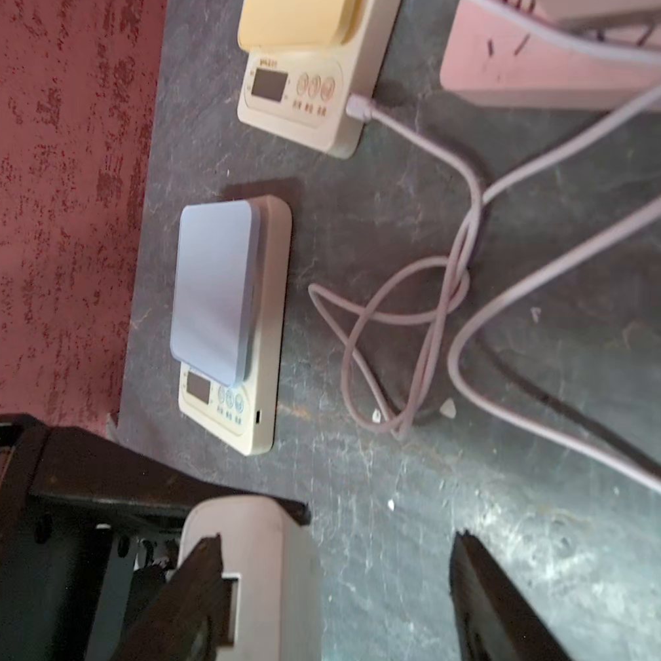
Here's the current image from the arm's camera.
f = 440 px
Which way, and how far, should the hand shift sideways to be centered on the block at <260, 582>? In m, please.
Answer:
About 0.016 metres left.
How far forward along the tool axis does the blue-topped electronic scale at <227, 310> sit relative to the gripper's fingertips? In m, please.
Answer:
The blue-topped electronic scale at <227, 310> is 0.222 metres ahead.
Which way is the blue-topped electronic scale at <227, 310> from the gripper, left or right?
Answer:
I'd say left.
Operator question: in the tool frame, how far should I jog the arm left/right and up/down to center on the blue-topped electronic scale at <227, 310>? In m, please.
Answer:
The alignment correction needed for the blue-topped electronic scale at <227, 310> in the gripper's own frame is 0.075 metres left and 0.051 metres down.
